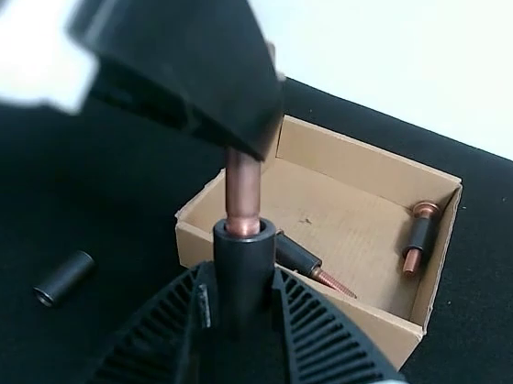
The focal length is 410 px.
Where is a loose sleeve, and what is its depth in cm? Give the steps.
Location: (63, 279)
Opposite edges: (57, 269), (72, 287)
Apparent size = √((72 - 57)² + (287 - 269)²) = 23 px
Real size ≈ 1.5 cm
Distance = focal length · real size / apparent size = 410 · 1.5 / 23 = 26.7 cm
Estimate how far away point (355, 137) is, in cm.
43.2
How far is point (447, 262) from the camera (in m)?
0.312
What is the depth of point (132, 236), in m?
0.294
